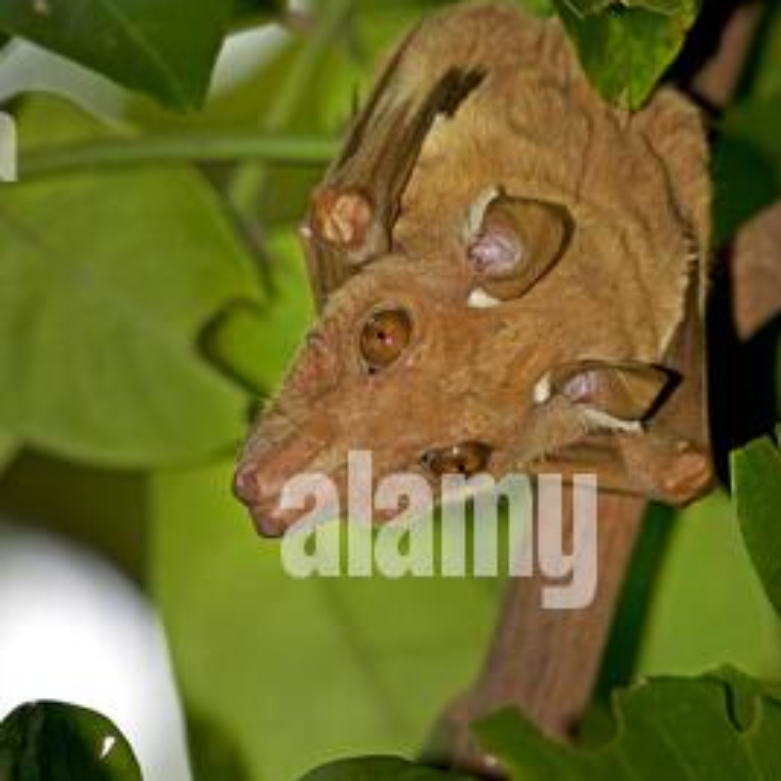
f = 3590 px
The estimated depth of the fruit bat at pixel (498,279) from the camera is 70.0 centimetres.
